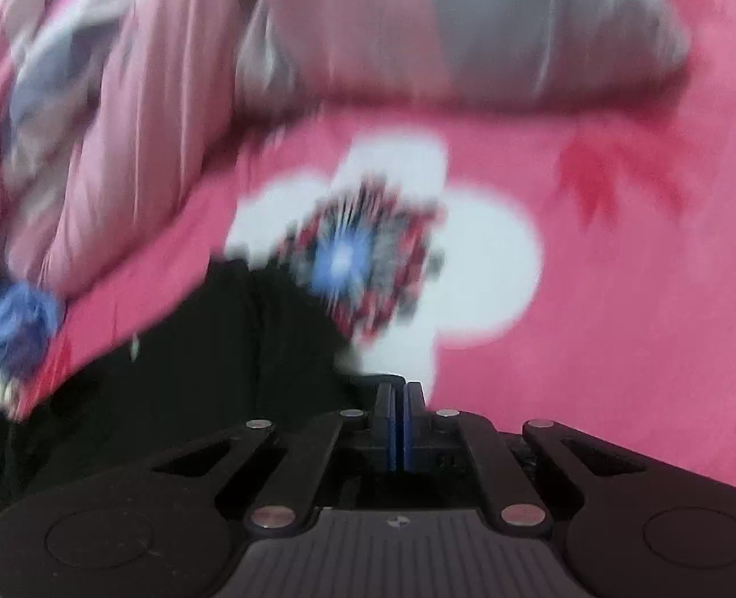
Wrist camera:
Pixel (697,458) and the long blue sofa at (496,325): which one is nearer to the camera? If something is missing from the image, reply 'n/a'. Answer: n/a
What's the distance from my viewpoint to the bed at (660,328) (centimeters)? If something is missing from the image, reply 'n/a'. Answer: approx. 16.4 centimeters
